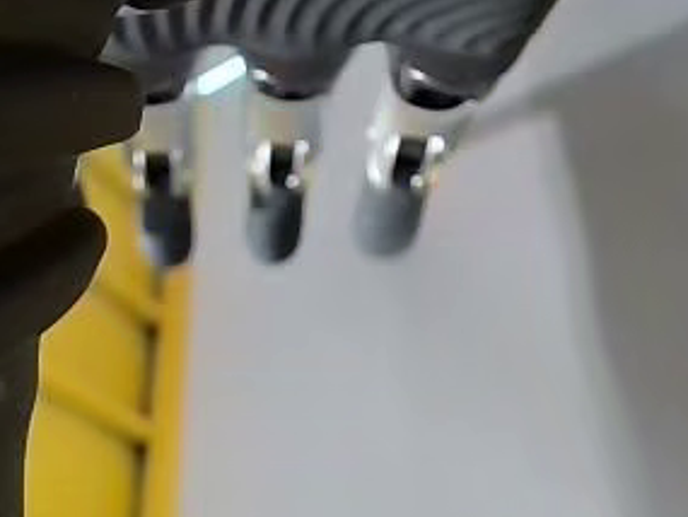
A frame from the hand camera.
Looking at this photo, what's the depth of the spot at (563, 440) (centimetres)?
about 82.8 centimetres

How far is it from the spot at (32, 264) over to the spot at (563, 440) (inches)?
about 32.7 inches

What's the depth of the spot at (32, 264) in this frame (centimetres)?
about 6.4 centimetres

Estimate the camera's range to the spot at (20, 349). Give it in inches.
about 2.6 inches

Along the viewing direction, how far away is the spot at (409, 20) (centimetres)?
about 12.3 centimetres

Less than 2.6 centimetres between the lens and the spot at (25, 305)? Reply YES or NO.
NO

